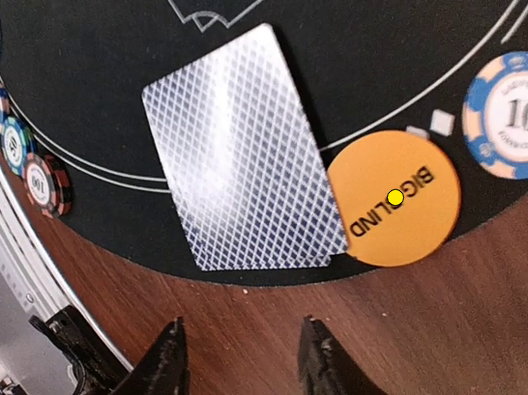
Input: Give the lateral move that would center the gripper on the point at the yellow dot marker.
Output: Right 5.0 cm.
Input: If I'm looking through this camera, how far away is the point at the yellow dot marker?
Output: 10.1 cm.
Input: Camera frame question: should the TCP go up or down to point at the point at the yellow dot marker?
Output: Up.
